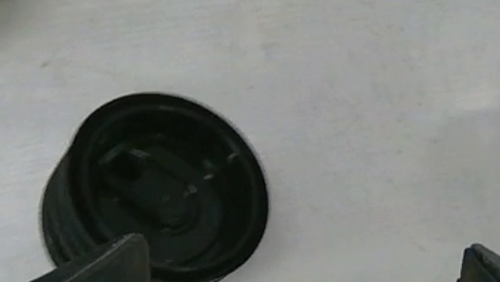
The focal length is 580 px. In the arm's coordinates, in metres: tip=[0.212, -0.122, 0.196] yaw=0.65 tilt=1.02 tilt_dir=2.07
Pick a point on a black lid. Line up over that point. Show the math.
Black lid: pixel (156, 168)
Going straight down, the gripper lands at: (249, 252)
Offset right in the picture ≈ -0.043 m
Offset up in the picture ≈ 0.038 m
Picture right, in the arm's axes = (cos(yaw), sin(yaw)) = (cos(0.65), sin(0.65)) = (0.796, 0.605)
Picture up, in the arm's axes = (-sin(yaw), cos(yaw)) = (-0.605, 0.796)
Move = offset right * picture right + offset up * picture up = -0.043 * (0.796, 0.605) + 0.038 * (-0.605, 0.796) = (-0.057, 0.004) m
Target = tip + move = (0.212, -0.122) + (-0.057, 0.004) = (0.155, -0.118) m
Length of the move = sqrt((-0.057)^2 + 0.004^2) = 0.057 m
Already lined up (within 0.02 m)? 0.057 >= 0.02, so no
